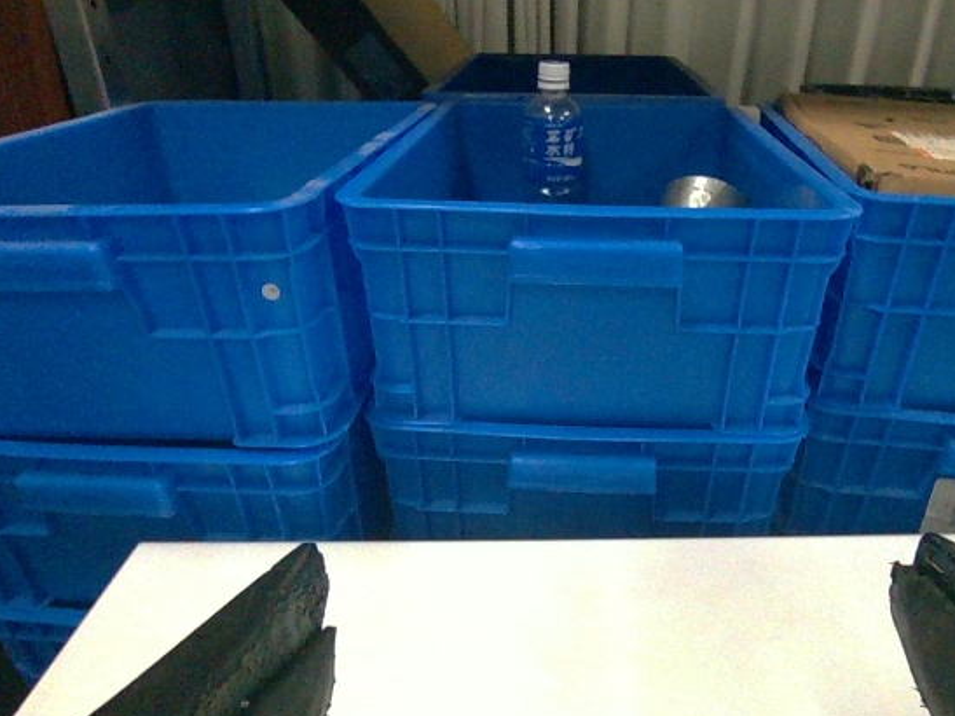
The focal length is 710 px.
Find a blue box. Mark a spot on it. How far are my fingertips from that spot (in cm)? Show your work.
Where the fingertips would meet: at (621, 553), depth ≈ 10.0 cm
Blue box: at (618, 309), depth ≈ 44.5 cm
Forward = object depth − fingertip depth = 44.5 − 10.0 = 34.5 cm
Right of the fingertips ≈ 2.8 cm
Down from the fingertips ≈ -7.5 cm
Total distance = √(forward² + right² + down²) = √(34.5² + 2.8² + (-7.5)²) = 35.4 cm
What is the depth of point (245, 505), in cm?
48.4
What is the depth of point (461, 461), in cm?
51.2
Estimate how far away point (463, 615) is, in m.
0.42
